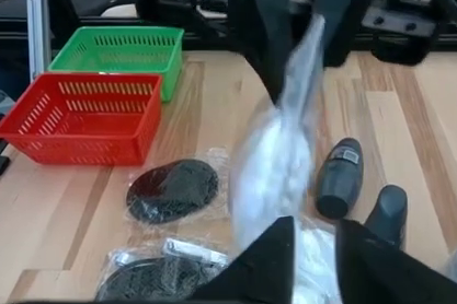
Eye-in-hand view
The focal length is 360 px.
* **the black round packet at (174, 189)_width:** 99 millimetres.
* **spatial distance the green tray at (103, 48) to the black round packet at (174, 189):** 281 millimetres.
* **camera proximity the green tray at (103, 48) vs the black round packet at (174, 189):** The black round packet.
